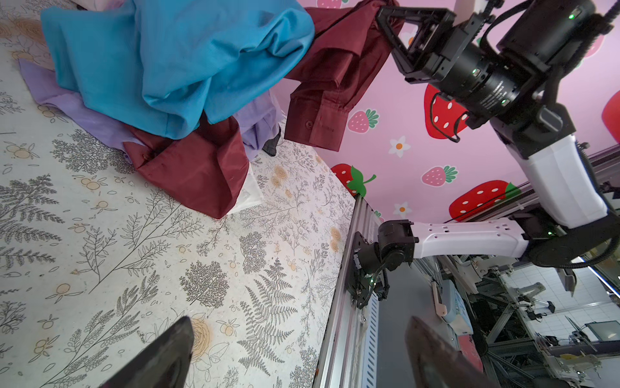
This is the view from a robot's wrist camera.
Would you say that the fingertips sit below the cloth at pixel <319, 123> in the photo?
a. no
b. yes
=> b
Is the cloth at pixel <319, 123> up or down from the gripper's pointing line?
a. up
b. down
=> a
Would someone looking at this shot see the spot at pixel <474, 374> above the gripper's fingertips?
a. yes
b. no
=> b
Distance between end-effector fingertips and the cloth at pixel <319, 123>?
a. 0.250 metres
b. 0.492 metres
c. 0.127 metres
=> a
